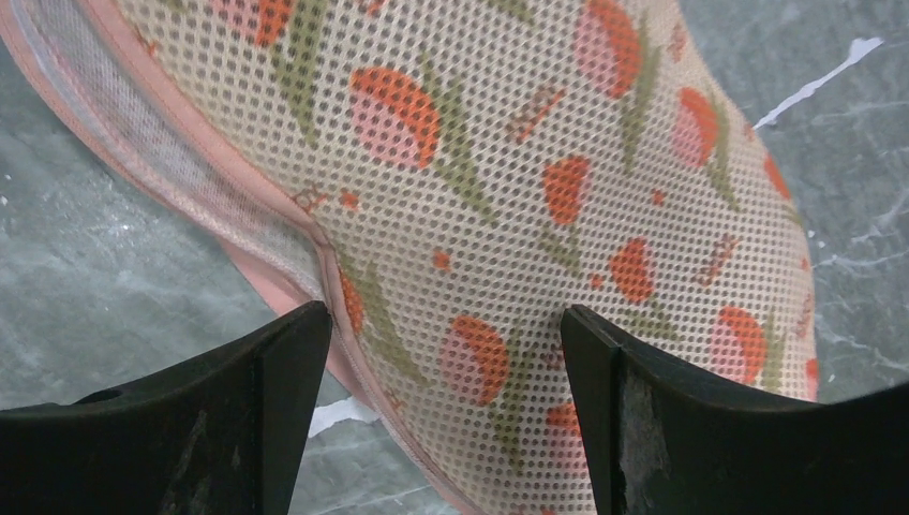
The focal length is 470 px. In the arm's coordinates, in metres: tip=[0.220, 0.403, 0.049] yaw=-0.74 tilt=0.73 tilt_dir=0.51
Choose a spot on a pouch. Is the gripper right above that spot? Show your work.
Pouch: at (515, 182)
Spot straight below the gripper: (445, 313)
Error right in the picture ≈ 0.017 m
Error up in the picture ≈ 0.042 m
Picture right, in the arm's axes = (cos(yaw), sin(yaw)) = (cos(-0.74), sin(-0.74)) = (0.738, -0.674)
Picture up, in the arm's axes = (-sin(yaw), cos(yaw)) = (0.674, 0.738)
Move = error right × picture right + error up × picture up = 0.017 × (0.738, -0.674) + 0.042 × (0.674, 0.738) = (0.041, 0.020) m
Goal = tip + move = (0.220, 0.403) + (0.041, 0.020) = (0.261, 0.423) m
Distance to move = √(0.041² + 0.020²) = 0.046 m
Lined up (within 0.02 m)? 0.046 ≥ 0.02, so no
